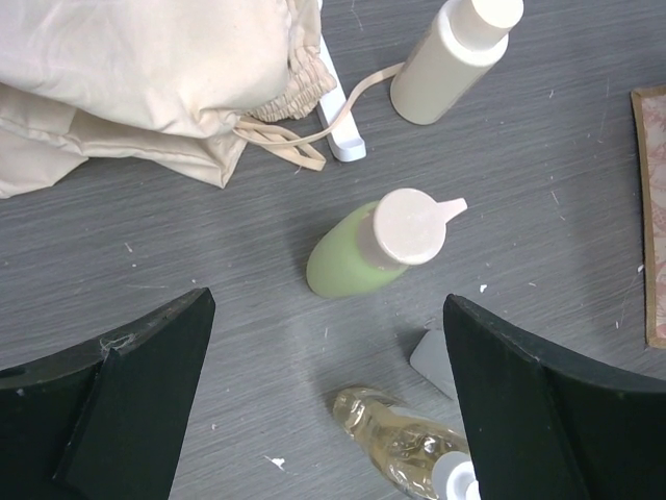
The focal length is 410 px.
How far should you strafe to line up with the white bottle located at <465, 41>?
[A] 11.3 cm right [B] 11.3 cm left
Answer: [A] 11.3 cm right
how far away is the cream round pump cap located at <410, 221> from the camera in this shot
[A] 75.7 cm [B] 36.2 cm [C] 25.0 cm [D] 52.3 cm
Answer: [C] 25.0 cm
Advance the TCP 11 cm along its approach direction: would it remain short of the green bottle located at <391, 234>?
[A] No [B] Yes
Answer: [A] No
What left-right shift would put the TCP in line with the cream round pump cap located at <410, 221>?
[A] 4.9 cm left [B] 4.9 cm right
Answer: [B] 4.9 cm right
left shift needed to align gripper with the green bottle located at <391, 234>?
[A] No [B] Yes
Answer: [A] No
